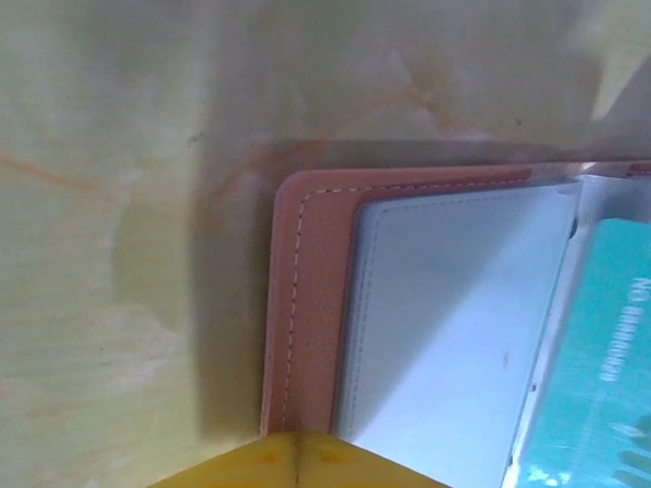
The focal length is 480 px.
### Lateral shift needed to align the end effector with the teal card at (611, 401), in m? Format: JSON Positive means right.
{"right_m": 0.073}

### how far ahead along the gripper direction is the teal card at (611, 401)
I need it in m. Format: JSON
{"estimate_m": 0.016}

